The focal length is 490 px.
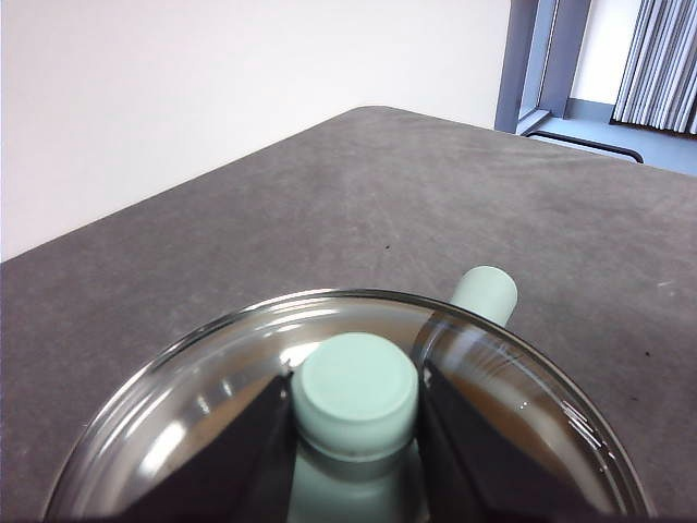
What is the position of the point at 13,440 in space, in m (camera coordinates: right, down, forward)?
(-0.223, 0.116, 0.321)

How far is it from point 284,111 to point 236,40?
0.416ft

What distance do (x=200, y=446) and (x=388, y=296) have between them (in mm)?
82

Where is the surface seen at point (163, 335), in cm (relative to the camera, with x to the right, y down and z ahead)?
(-15.5, 5.9, 40.0)

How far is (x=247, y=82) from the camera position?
0.644 m

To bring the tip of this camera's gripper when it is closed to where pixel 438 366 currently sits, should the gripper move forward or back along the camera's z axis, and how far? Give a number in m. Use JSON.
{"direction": "forward", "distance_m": 0.035}

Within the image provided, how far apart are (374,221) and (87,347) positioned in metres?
0.297

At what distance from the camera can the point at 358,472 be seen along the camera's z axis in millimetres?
108

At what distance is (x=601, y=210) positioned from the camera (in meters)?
0.559

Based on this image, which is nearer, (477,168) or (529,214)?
(529,214)

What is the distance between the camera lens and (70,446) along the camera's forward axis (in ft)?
1.045

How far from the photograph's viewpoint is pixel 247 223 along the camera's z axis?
1.775 ft

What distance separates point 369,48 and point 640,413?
682 millimetres

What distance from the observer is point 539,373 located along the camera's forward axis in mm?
161

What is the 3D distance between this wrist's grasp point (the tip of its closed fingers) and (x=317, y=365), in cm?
2.2

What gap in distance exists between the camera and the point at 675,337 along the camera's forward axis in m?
0.394

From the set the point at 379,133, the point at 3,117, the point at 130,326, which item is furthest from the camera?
the point at 379,133

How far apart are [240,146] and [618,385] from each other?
529 millimetres

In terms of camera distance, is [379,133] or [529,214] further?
[379,133]

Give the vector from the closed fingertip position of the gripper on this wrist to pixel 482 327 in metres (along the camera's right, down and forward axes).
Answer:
(0.045, -0.004, 0.043)

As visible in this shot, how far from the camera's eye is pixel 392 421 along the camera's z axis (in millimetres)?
103

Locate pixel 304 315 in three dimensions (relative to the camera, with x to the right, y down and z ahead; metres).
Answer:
(-0.019, 0.020, 0.182)

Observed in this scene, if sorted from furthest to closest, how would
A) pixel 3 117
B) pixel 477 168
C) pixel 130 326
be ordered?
pixel 477 168 > pixel 3 117 > pixel 130 326

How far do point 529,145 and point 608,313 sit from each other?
0.363 metres

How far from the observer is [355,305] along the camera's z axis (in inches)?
7.35

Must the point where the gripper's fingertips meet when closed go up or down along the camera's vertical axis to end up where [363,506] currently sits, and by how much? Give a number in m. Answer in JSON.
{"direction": "down", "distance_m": 0.028}

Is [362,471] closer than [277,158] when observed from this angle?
Yes
